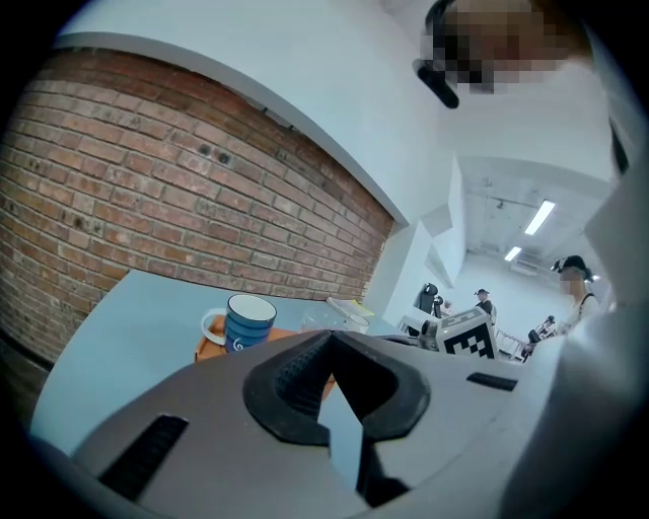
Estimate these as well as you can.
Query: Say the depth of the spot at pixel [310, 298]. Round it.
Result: 78 cm
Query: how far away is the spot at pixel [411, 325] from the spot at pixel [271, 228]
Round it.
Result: 131 cm
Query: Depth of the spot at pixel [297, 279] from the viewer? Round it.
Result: 70 cm
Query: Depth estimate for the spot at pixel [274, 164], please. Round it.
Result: 50 cm
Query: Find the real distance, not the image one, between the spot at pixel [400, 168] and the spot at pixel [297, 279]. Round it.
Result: 81 cm
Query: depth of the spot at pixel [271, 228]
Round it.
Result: 57 cm
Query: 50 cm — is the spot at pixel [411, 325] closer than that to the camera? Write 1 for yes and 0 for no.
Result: 0
